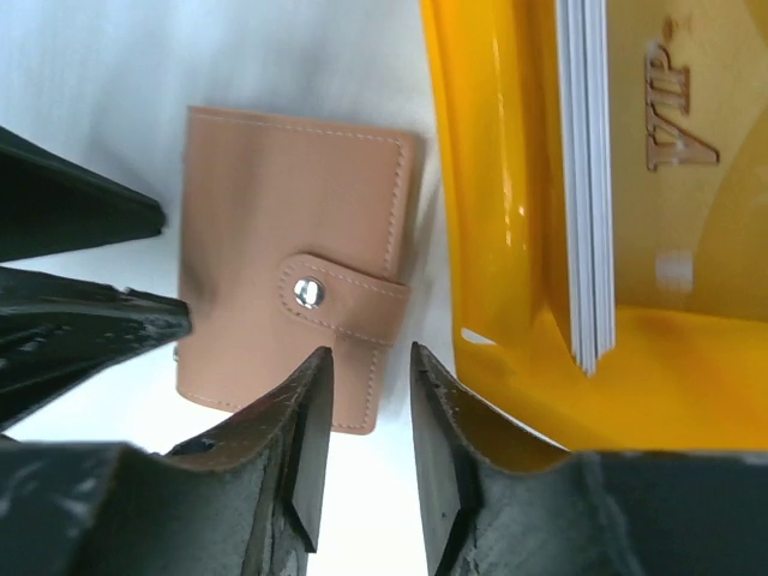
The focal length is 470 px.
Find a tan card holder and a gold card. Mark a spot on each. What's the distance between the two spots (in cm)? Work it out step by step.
Tan card holder: pixel (297, 201), depth ≈ 14.8 cm
Gold card: pixel (687, 59), depth ≈ 10.3 cm
Difference in the image plane ≈ 9.7 cm
Depth difference = 14.8 - 10.3 = 4.5 cm
Straight-line distance = sqrt(difference in the image plane^2 + depth difference^2) = sqrt(9.7^2 + 4.5^2) = 10.7 cm
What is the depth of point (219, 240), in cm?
15.9
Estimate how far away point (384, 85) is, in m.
0.148
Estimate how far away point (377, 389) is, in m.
0.164
